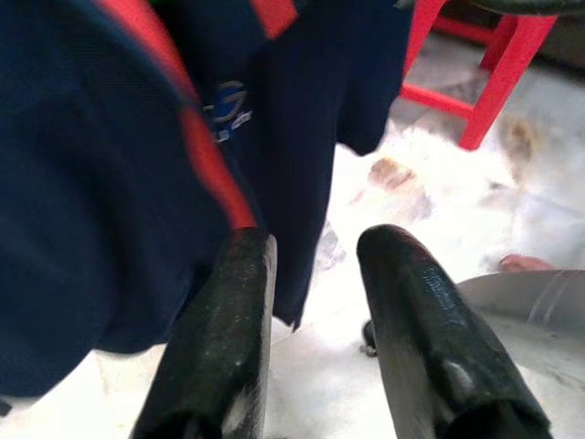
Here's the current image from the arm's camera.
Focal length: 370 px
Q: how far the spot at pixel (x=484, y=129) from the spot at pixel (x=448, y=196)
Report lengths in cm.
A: about 19.7cm
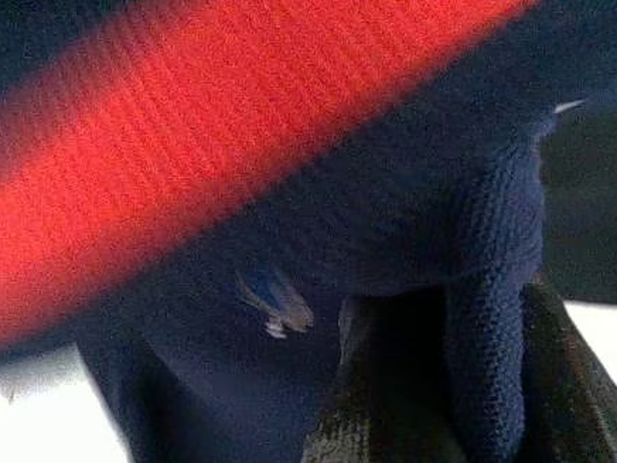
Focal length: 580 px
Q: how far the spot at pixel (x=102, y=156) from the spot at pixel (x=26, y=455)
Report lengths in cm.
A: about 74.7cm
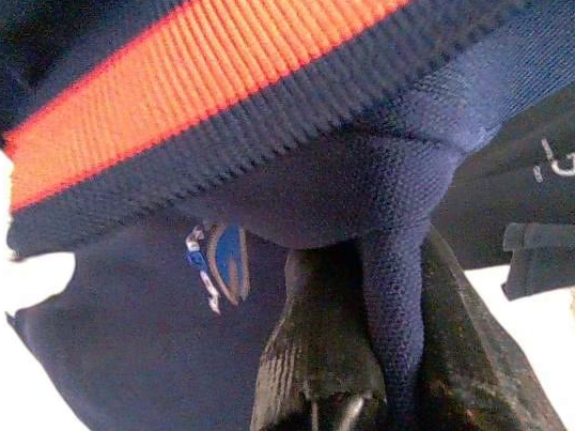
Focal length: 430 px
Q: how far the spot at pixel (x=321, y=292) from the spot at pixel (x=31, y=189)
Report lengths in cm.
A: about 4.9cm
